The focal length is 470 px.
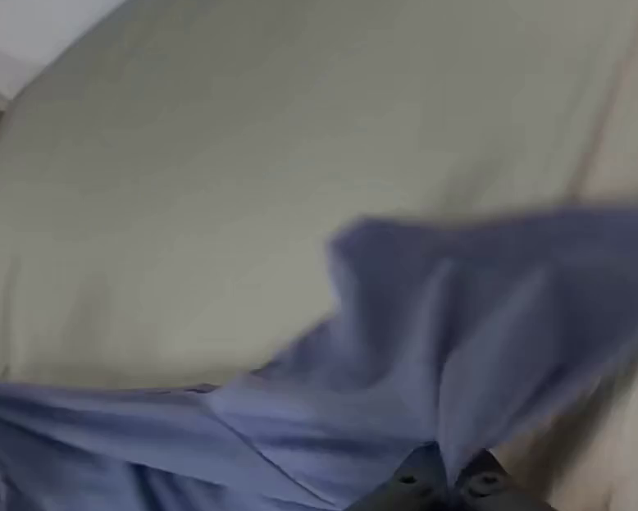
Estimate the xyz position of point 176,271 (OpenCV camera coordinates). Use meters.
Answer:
(-0.103, 0.011, 0.331)

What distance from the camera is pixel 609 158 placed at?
196 mm

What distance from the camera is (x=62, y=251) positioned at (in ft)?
1.506

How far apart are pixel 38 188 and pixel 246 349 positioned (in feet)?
1.682

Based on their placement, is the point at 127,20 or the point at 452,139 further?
the point at 127,20

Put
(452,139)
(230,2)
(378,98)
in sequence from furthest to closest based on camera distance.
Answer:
1. (230,2)
2. (378,98)
3. (452,139)

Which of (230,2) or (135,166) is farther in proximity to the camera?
(230,2)

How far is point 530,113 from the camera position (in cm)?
23.2

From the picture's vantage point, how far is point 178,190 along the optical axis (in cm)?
37.5

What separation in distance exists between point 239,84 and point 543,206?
298 mm

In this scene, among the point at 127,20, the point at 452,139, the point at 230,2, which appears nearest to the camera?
the point at 452,139

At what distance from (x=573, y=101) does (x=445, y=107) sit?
7.7 centimetres

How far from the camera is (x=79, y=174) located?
0.522m

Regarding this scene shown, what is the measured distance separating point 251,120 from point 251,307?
16.2cm

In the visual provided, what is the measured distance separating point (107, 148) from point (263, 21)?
22.4 cm

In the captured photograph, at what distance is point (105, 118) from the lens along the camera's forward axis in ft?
1.827

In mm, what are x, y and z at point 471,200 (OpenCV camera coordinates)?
(77, -29, 228)

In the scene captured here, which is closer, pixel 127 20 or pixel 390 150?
pixel 390 150

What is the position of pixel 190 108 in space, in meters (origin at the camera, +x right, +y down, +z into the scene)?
(-0.127, -0.137, 0.429)

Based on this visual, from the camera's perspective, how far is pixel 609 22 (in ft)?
0.757

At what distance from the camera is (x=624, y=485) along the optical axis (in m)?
0.138

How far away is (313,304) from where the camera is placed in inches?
9.98

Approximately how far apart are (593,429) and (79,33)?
1.234 metres
